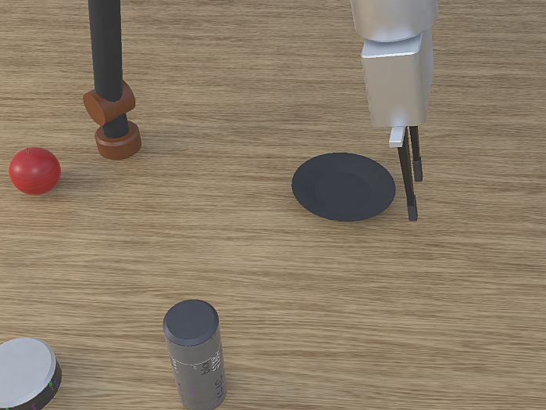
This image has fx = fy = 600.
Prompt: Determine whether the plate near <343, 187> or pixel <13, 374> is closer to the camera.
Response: Pixel <13, 374>

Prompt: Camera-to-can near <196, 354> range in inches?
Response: 22.1 in

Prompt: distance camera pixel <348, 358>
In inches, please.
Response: 27.1 in

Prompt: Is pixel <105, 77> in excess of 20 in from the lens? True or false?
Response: True

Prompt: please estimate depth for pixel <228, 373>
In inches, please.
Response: 26.6 in

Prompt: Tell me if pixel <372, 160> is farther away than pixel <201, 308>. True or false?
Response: True

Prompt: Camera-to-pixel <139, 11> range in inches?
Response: 52.4 in

